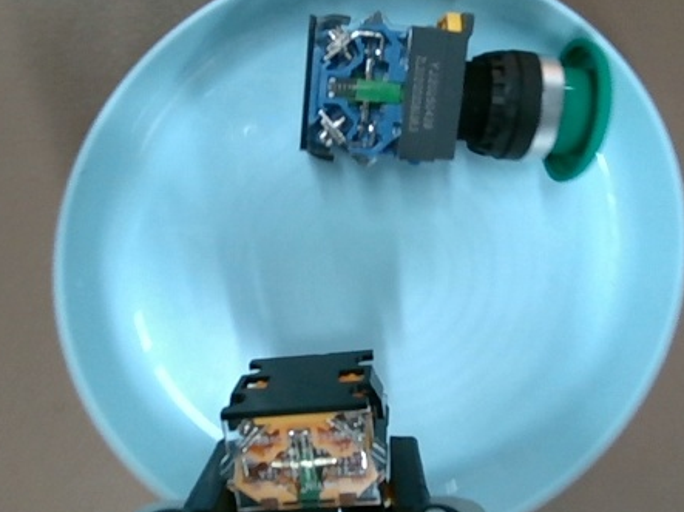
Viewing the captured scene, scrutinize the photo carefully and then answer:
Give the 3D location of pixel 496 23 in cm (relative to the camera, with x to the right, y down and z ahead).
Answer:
(4.2, -6.4, 16.2)

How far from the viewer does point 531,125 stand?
0.513 feet

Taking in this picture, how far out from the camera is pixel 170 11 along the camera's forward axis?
166 millimetres

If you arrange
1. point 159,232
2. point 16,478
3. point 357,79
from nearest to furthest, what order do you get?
point 357,79, point 159,232, point 16,478

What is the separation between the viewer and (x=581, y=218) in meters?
0.190

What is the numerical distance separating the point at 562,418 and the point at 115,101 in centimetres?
17.5

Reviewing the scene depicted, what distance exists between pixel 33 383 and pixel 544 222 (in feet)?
0.560

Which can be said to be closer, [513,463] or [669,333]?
[669,333]

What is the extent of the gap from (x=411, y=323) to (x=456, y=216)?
0.124 feet

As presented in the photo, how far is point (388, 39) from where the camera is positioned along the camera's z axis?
14.8cm

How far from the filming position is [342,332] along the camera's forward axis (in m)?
0.194

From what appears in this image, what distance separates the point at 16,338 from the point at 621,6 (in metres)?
0.212

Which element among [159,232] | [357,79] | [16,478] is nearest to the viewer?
[357,79]

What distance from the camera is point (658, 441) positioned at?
0.223 m

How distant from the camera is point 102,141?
0.155m

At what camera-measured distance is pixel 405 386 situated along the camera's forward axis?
0.202 m

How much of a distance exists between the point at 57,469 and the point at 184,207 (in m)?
0.101

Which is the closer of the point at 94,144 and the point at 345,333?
the point at 94,144

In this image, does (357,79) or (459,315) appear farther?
(459,315)

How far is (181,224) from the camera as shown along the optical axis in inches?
7.02

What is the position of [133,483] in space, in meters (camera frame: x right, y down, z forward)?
(-0.071, 0.077, 0.206)

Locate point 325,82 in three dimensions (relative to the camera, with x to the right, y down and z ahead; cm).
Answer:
(-0.4, -4.4, 15.0)

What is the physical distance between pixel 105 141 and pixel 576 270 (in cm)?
14.9
